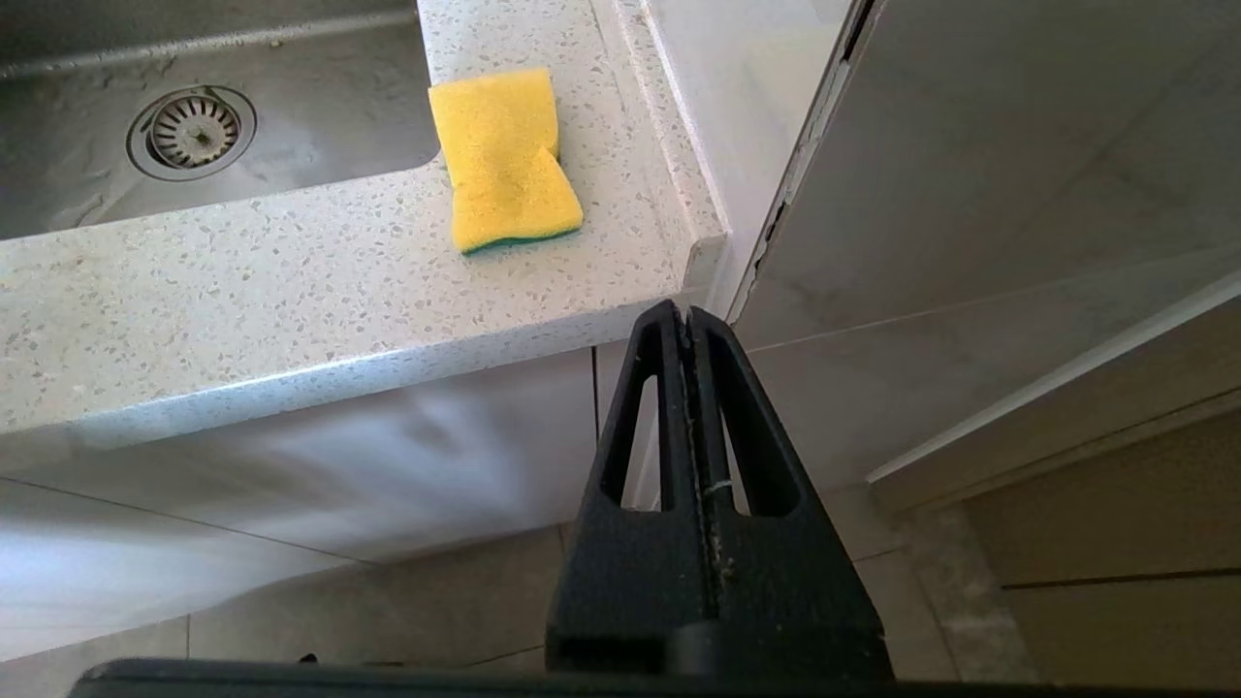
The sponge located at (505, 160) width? 55 mm
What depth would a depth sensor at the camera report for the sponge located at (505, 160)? 305 mm
